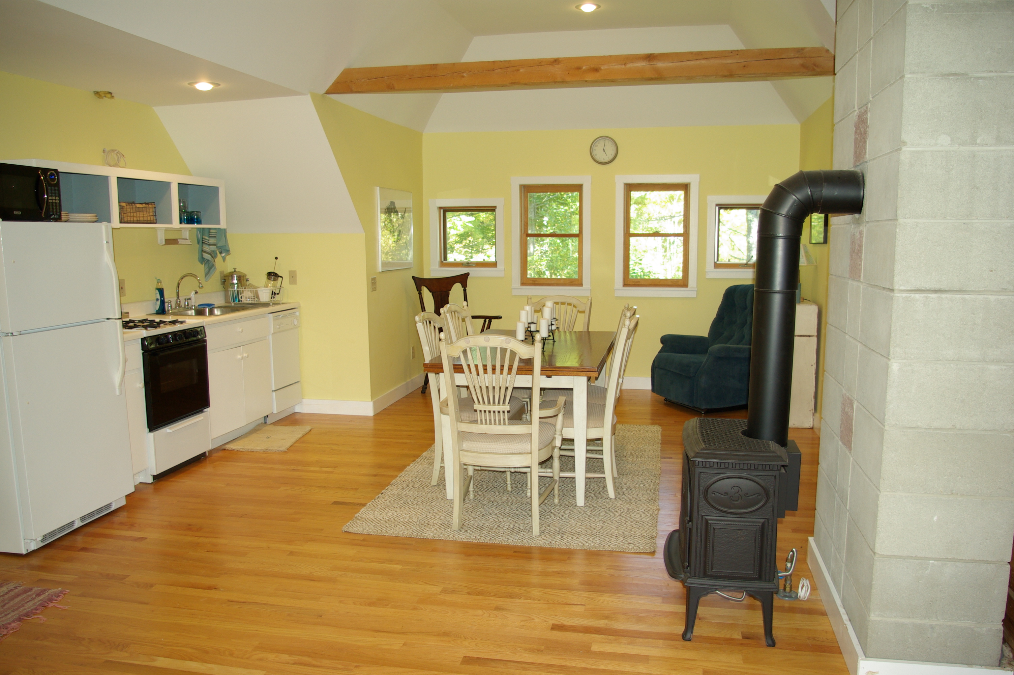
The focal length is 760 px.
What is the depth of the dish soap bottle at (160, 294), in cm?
525.2
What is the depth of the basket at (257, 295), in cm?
622.3
